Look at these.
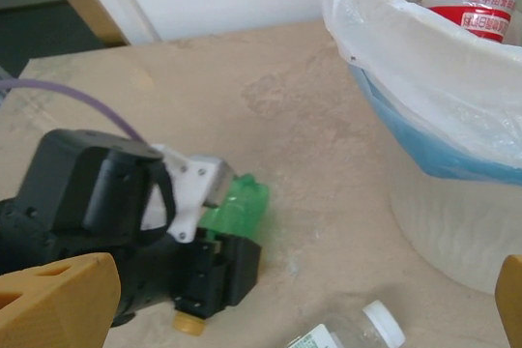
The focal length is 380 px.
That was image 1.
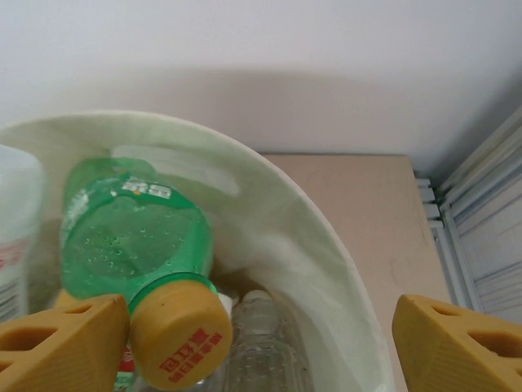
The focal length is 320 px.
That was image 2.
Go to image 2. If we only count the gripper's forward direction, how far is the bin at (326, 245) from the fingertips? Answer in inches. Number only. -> 2.3
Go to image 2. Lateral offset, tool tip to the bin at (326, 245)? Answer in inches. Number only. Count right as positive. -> +1.2
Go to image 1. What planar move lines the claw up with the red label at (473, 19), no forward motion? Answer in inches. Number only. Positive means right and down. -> (+3.2, -1.6)
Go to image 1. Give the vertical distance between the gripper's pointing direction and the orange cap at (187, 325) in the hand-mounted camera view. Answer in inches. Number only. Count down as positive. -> +8.2
